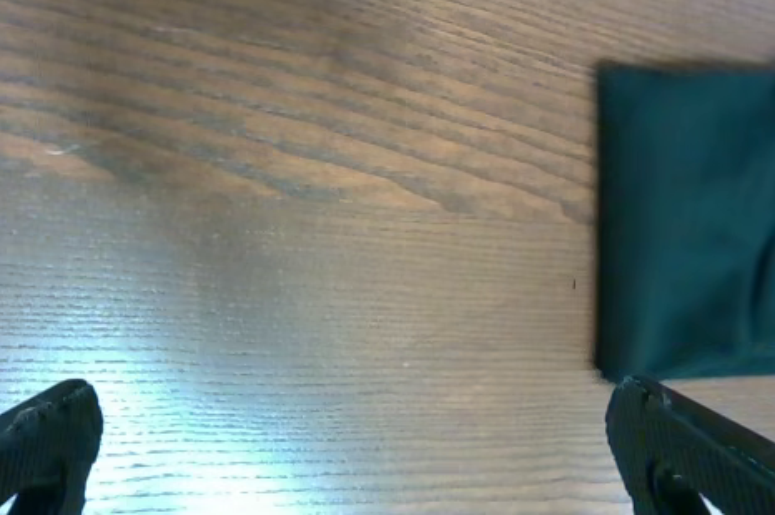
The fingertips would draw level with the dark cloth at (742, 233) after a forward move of 23.1 centimeters.
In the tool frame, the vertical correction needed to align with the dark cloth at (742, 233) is 8.7 centimeters down.
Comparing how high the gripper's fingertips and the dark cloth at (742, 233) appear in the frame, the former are lower.
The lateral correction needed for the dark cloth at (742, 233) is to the right.
